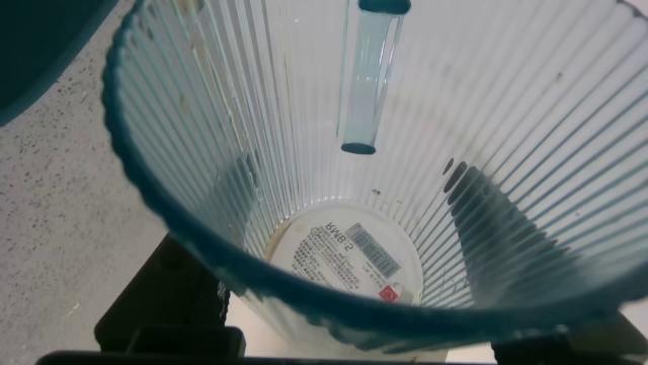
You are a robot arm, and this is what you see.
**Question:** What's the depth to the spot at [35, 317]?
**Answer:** 33 cm.

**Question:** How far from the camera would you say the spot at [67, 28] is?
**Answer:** 11 cm.

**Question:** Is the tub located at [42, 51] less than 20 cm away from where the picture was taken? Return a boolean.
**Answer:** True

